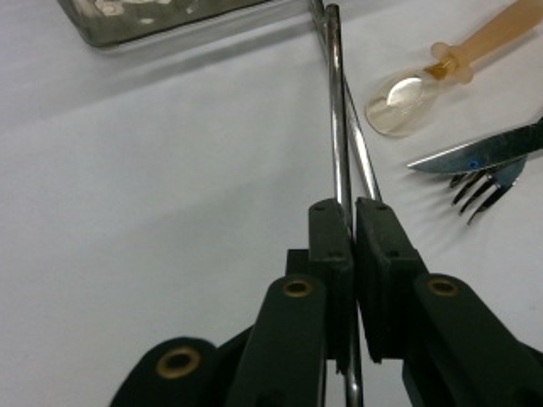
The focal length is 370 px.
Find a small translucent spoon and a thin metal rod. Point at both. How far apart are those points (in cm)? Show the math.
Small translucent spoon: at (403, 99), depth ≈ 19.4 cm
Thin metal rod: at (358, 144), depth ≈ 18.4 cm
Gap in the image plane ≈ 3.6 cm
Depth gap = 19.4 - 18.4 = 1.0 cm
Total distance = √(gap in the image plane² + depth gap²) = √(3.6² + 1.0²) = 3.7 cm
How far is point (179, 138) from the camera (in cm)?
17.4
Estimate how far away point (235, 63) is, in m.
0.190
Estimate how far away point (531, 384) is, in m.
0.048
